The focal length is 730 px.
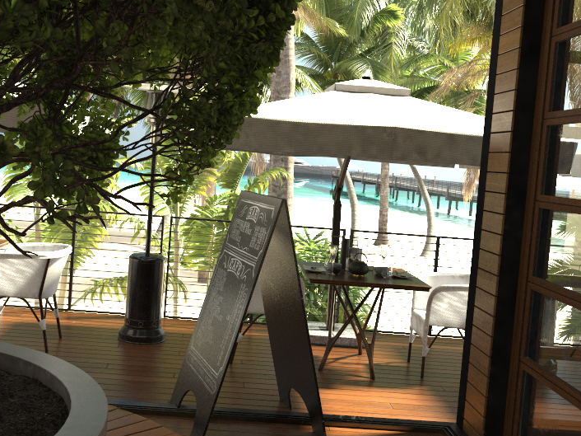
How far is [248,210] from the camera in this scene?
447 cm

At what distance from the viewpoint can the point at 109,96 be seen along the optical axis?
1.70 m

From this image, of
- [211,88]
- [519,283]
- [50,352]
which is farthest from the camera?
[50,352]

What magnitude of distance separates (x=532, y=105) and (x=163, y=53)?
2.64 metres

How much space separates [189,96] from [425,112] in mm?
4003

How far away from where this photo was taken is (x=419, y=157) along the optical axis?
15.7ft

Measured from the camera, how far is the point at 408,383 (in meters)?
5.62

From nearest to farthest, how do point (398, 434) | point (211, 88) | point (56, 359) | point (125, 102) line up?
point (211, 88) < point (125, 102) < point (56, 359) < point (398, 434)

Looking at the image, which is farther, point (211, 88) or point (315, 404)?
point (315, 404)

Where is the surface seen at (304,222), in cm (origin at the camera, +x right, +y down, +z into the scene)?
(95, 32, 4952)

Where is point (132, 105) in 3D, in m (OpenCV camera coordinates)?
(-0.37, -0.26, 1.70)

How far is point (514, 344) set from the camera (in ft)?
14.0

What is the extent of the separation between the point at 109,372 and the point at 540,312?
9.65 ft

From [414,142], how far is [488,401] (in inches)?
64.7

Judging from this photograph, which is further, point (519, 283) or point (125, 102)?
point (519, 283)

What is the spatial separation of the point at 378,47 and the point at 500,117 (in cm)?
2996

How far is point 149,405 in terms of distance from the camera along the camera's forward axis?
4.51 metres

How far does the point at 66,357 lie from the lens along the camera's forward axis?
5.45 m

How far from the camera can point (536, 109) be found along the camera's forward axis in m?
4.18

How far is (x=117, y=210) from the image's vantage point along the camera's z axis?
34.3 ft

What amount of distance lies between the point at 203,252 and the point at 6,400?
31.4 ft

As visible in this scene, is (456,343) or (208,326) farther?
(456,343)

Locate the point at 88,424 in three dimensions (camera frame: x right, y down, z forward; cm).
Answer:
(-55, 56, 196)
